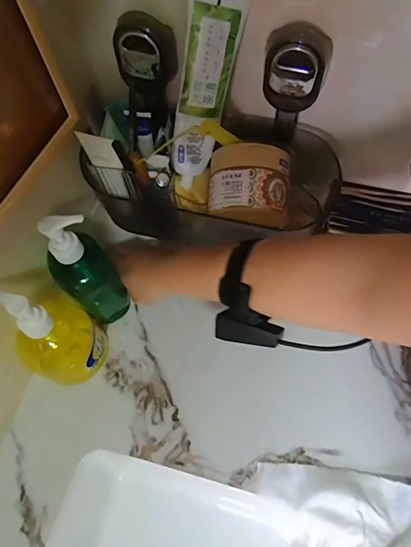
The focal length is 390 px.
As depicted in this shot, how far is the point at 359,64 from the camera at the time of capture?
402 mm

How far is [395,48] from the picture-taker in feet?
1.23

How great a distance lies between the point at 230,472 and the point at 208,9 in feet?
1.56

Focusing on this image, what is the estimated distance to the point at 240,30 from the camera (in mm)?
384

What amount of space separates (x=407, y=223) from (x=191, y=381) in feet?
1.12

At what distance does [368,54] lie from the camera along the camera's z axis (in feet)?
1.28

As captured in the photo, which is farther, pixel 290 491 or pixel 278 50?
pixel 290 491

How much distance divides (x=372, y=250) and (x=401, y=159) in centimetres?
23.8

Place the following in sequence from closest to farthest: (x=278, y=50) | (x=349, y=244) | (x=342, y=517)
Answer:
1. (x=349, y=244)
2. (x=278, y=50)
3. (x=342, y=517)

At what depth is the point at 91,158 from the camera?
1.507ft

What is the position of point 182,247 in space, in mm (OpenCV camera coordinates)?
(-31, -36, 539)

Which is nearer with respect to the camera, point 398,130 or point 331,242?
point 331,242

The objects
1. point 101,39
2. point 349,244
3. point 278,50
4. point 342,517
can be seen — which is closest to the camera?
point 349,244

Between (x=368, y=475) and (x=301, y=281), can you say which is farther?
(x=368, y=475)

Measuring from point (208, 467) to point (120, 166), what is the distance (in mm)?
352

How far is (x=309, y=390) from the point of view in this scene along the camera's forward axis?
0.48m

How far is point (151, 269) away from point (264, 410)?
0.21 meters

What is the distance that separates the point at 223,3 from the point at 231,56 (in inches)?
1.84

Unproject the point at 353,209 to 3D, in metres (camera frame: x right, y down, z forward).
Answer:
(0.196, -0.085, 0.518)

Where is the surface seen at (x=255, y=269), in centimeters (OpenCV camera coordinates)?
(4.6, -0.3, 36.1)

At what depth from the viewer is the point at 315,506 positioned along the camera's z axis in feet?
1.37

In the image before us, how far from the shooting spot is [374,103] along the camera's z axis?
1.413 feet

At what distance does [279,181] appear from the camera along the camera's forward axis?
1.439 ft
